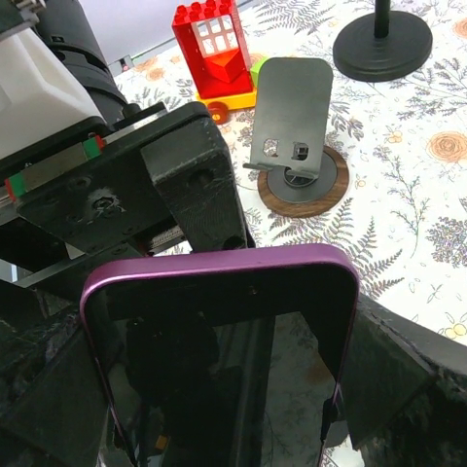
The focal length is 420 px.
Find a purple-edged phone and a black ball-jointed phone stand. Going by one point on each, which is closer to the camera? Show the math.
Purple-edged phone: pixel (198, 318), depth ≈ 10.5 cm
Black ball-jointed phone stand: pixel (382, 46), depth ≈ 48.3 cm
Depths: 10.5 < 48.3
Closer: purple-edged phone
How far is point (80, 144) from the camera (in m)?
0.117
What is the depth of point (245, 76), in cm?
48.8
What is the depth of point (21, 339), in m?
0.093
